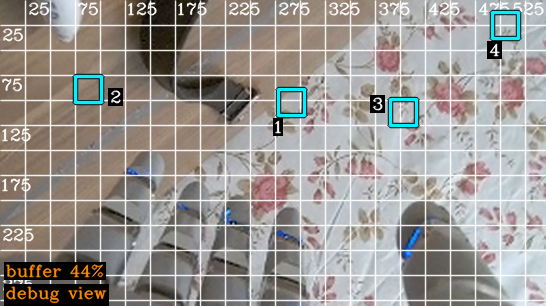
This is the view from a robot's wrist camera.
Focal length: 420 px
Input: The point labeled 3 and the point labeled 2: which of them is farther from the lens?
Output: the point labeled 3
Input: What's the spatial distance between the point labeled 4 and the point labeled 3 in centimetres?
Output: ~24.6 centimeters
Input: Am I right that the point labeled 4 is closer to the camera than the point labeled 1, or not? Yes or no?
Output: no
